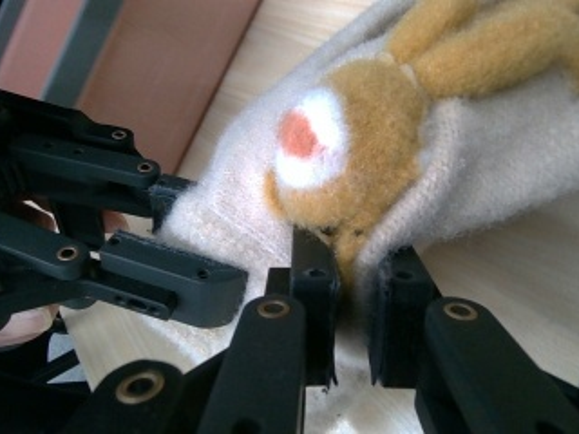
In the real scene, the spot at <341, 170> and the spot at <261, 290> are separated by 3.6 cm, point to point.
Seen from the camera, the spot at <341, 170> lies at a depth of 8.4 cm.
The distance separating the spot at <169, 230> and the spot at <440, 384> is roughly 8.3 cm.
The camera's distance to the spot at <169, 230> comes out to 11.5 cm.
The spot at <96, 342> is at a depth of 28.6 cm.
